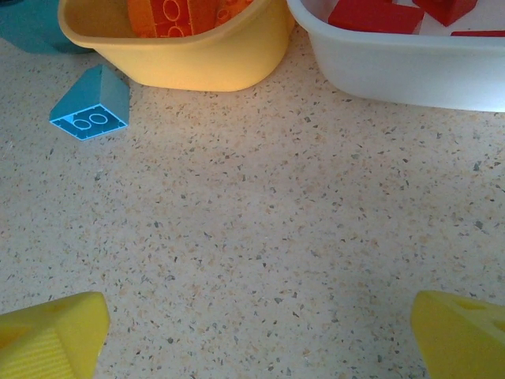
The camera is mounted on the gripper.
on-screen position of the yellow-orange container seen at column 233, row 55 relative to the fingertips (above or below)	Above
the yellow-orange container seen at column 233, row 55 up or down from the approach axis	Up
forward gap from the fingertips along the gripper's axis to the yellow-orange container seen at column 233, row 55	0.13 meters
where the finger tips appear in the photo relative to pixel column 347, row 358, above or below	Above
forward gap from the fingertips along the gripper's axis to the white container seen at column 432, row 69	0.08 meters
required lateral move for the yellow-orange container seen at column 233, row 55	Left
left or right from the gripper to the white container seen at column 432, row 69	Right
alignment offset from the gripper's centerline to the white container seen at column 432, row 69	0.08 meters to the right, 0.06 meters up
